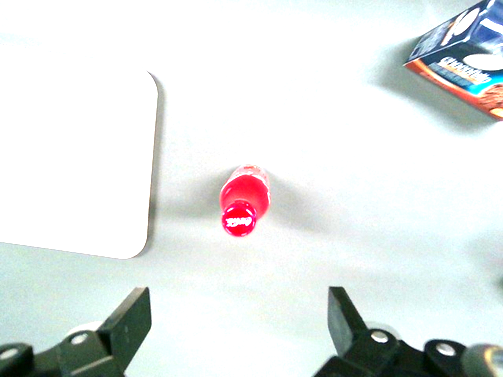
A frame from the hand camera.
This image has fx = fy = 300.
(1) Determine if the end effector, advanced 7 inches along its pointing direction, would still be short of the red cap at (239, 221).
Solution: no
